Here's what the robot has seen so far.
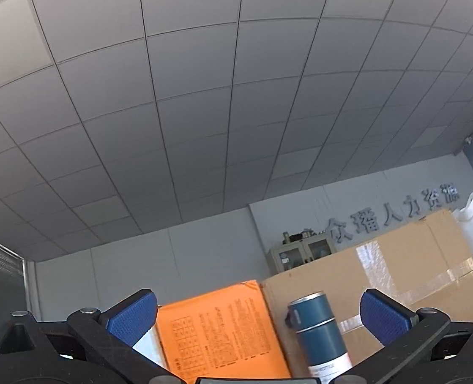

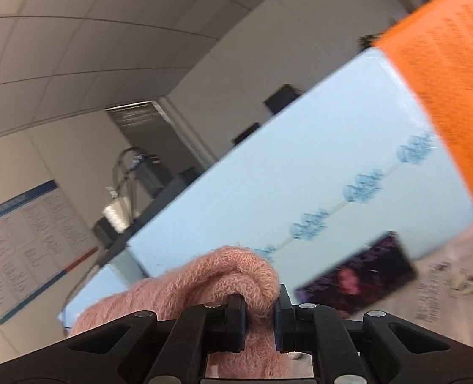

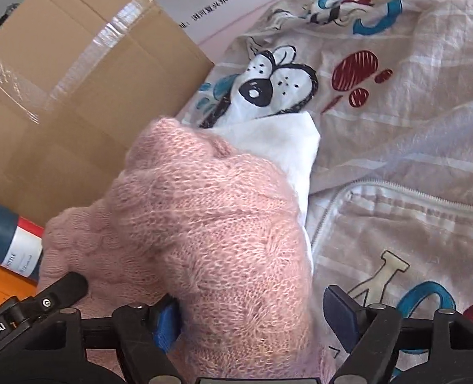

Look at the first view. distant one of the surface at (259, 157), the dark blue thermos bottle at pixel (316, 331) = surface at (259, 157)
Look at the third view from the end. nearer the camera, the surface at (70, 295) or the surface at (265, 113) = surface at (265, 113)
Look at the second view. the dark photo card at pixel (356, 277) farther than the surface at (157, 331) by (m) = 0.30
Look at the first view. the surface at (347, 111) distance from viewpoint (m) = 3.14
